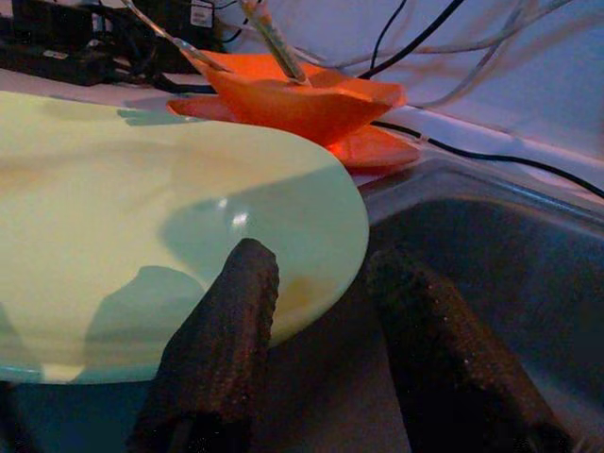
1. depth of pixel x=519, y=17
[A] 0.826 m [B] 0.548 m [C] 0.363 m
[C]
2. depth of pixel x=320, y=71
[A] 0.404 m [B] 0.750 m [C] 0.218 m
[A]
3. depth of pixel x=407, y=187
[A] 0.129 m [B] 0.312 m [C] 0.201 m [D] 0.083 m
[B]
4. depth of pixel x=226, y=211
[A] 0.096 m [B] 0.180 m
[B]
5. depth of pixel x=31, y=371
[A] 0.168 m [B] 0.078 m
[B]
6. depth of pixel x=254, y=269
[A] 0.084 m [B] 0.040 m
[A]
